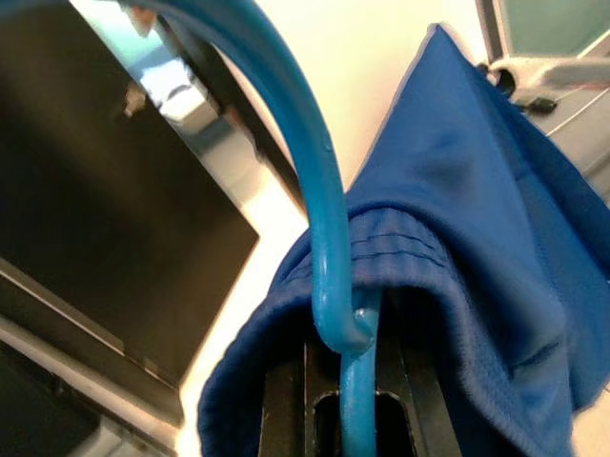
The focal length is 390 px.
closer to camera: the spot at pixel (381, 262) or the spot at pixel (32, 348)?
The spot at pixel (381, 262)
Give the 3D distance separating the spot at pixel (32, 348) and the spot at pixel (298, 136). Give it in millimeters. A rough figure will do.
1107 mm
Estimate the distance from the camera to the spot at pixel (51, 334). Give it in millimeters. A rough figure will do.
969 mm
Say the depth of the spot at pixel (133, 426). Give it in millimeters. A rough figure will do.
1011 mm
